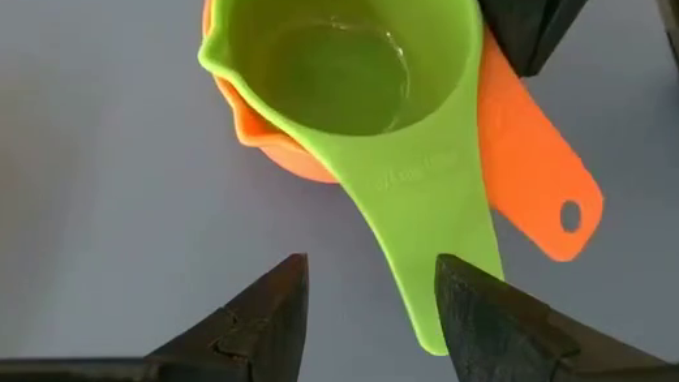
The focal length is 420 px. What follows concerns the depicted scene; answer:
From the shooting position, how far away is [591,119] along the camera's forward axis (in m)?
0.174

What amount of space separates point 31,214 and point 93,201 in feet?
0.073

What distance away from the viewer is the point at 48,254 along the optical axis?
150 millimetres

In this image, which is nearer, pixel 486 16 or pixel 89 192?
pixel 486 16

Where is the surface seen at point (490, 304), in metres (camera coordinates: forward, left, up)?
(0.076, -0.027, -0.021)

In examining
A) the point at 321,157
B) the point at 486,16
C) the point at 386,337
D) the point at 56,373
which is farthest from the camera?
the point at 386,337

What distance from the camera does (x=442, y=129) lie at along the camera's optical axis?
107 millimetres

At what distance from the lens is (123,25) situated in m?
0.176

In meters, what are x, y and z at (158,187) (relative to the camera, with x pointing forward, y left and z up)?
(0.160, 0.069, 0.001)

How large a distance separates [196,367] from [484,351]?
5.7 centimetres

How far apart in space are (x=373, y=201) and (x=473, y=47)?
0.051 meters

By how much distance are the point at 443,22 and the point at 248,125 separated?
0.216ft

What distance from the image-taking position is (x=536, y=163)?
119 mm

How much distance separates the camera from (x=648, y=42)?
18.5cm

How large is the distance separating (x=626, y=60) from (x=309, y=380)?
18.4cm

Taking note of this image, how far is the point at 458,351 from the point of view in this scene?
90 millimetres

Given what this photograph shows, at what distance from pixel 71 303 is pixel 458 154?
13.9 centimetres

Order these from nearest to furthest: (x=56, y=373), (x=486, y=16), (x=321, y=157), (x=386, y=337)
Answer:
(x=56, y=373) → (x=321, y=157) → (x=486, y=16) → (x=386, y=337)

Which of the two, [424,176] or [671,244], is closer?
[424,176]

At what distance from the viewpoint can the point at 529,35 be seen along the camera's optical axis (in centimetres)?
11.9

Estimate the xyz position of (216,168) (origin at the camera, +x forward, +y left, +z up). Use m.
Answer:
(0.163, 0.047, 0.009)

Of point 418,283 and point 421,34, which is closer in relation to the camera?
point 418,283

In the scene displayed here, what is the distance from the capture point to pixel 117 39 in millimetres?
174
